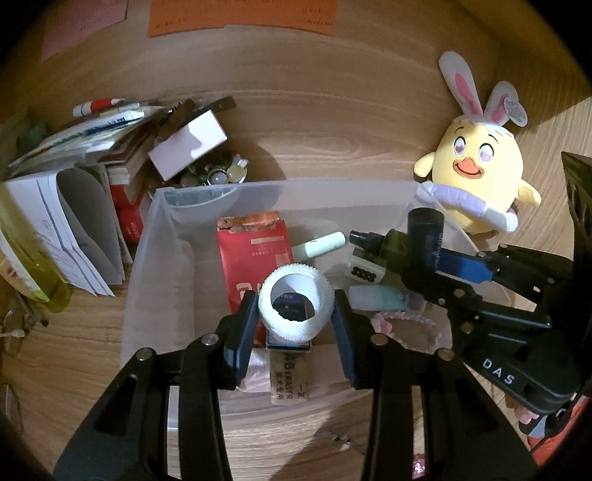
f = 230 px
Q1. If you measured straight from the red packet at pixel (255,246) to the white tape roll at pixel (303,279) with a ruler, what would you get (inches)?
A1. Approx. 2.5 inches.

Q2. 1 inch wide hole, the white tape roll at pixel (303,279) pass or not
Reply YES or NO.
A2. NO.

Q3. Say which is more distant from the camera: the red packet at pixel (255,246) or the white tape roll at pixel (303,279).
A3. The red packet.

